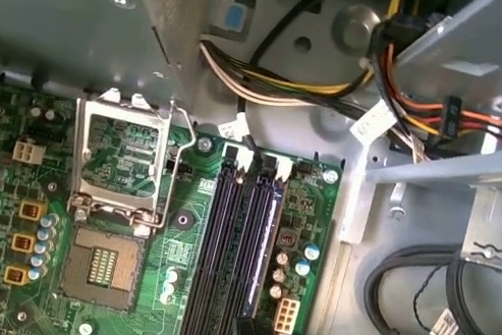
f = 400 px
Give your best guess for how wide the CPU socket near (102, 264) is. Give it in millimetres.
Approximately 41 millimetres.
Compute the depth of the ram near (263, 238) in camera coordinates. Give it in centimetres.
Approximately 21.0 centimetres.
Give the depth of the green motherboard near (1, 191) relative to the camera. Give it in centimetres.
Approximately 22.2 centimetres.
